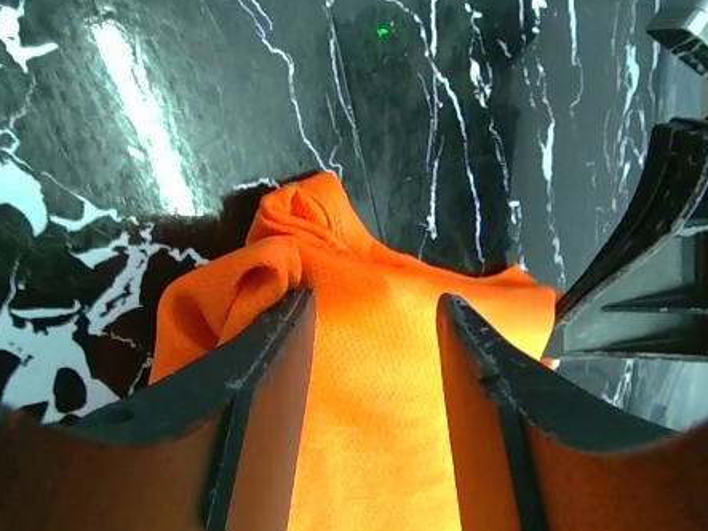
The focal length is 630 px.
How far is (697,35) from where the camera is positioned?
236 mm

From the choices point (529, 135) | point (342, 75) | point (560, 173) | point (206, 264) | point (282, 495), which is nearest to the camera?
point (282, 495)

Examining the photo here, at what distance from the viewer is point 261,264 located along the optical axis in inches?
5.43

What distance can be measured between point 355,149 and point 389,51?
31 millimetres

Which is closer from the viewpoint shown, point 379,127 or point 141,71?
point 141,71

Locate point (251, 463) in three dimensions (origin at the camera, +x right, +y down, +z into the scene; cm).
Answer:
(-1.4, 2.6, 8.6)

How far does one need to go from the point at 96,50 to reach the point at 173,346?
0.195 ft

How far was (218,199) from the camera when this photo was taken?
139 millimetres

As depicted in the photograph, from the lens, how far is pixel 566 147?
0.30 meters

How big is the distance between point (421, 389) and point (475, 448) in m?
0.09

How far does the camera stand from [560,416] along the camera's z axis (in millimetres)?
79

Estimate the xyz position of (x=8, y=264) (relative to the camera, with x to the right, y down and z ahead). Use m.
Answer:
(-0.059, 0.000, 0.108)

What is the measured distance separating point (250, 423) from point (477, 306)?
0.15 meters

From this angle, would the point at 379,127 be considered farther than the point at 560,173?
No

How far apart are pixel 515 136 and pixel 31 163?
0.636ft

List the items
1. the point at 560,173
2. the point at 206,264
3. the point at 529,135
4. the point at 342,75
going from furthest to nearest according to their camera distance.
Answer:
the point at 560,173 → the point at 529,135 → the point at 342,75 → the point at 206,264

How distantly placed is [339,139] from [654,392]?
556mm

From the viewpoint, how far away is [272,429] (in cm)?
10.3

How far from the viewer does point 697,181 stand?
246 millimetres

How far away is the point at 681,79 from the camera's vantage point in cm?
46.2

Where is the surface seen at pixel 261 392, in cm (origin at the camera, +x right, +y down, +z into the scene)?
(-1.3, 1.8, 9.2)

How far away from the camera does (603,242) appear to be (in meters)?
0.38

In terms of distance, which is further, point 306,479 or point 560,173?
point 560,173
